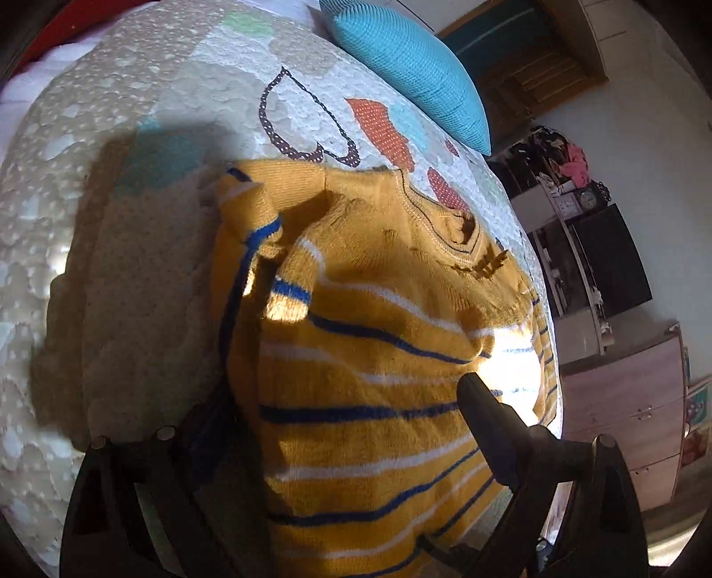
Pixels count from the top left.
> How much depth separates the point at 405,271 from the point at 440,74?
1. 11.6 cm 2. 4.2 cm 3. 7.0 cm 4. 19.2 cm
4
> How much depth separates the point at 447,219 from the turquoise pillow at 410,66?
1. 1.9 cm 2. 4.1 cm 3. 9.1 cm
2
> How much depth separates the point at 290,349 from the small mustard-yellow sweater at 378,337, in cm?
2.4 cm.
> How much depth separates the point at 154,388 from the point at 393,126?
1. 10.6 cm 2. 21.6 cm 3. 43.9 cm 4. 89.3 cm
2
